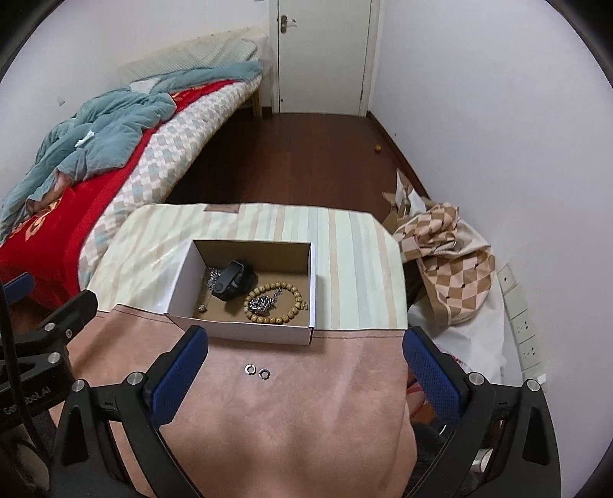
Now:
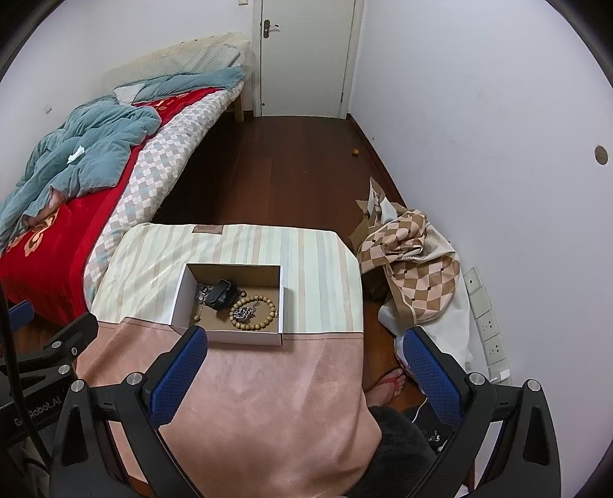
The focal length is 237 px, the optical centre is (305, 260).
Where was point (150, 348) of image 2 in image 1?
[143, 342]
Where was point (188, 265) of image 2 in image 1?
[195, 242]
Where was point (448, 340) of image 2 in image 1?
[482, 343]
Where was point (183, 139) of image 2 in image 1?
[199, 124]
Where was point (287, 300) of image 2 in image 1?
[318, 288]
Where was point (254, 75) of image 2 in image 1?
[272, 70]
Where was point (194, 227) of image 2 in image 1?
[206, 206]
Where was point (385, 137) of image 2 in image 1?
[408, 132]
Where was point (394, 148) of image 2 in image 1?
[418, 143]
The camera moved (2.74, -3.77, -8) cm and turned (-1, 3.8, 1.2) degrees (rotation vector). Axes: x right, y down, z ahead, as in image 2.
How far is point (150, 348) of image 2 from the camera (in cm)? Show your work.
Same point in image 1: (143, 342)
Lens distortion: too large to triangulate
Depth by eye: about 34.6 cm
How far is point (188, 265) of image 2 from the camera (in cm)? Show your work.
Same point in image 1: (195, 242)
Lens distortion: too large to triangulate
Depth by eye: about 38.3 cm
